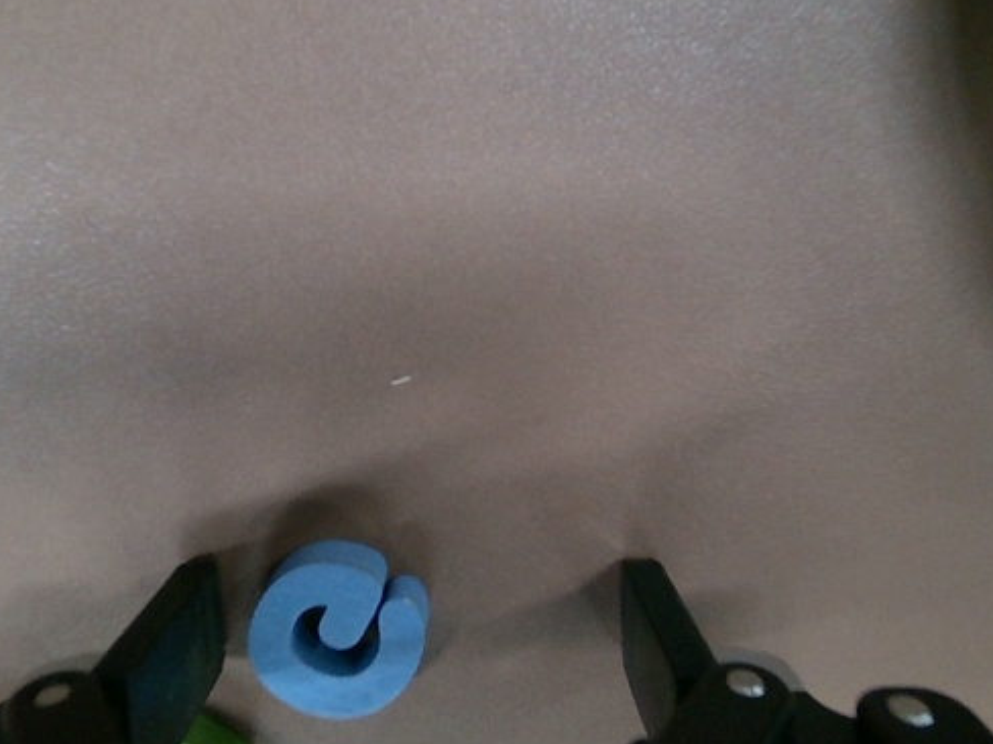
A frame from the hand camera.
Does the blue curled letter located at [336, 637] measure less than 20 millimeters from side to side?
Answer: no
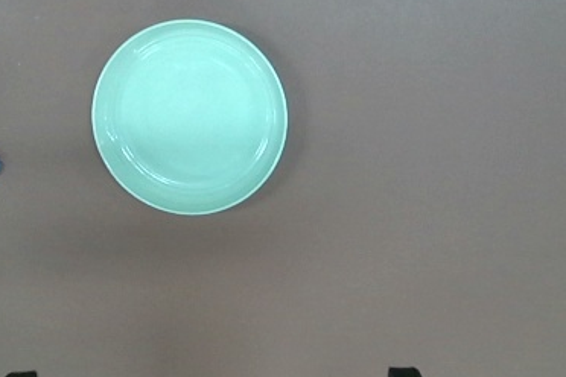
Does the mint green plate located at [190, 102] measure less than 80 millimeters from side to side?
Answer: no
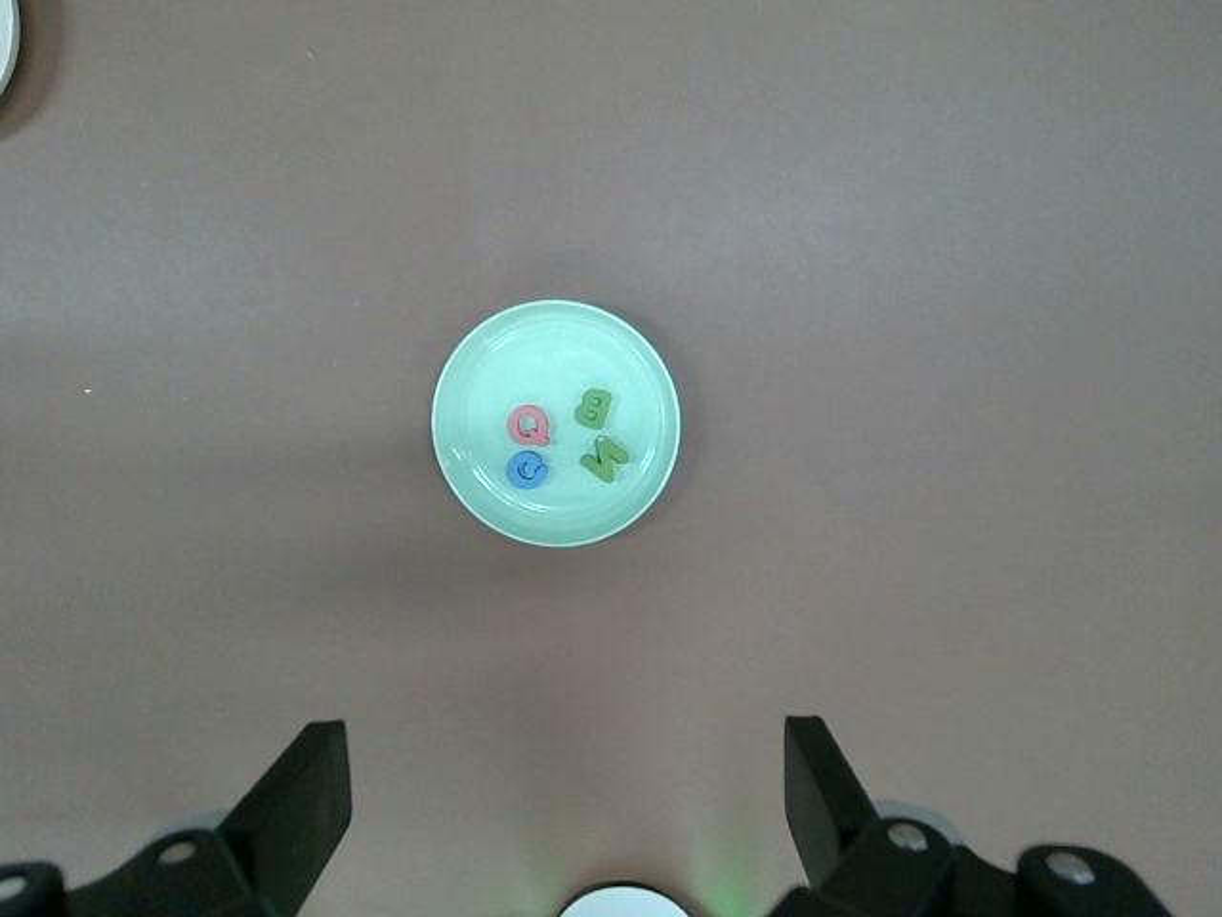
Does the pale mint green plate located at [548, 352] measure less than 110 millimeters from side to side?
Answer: no
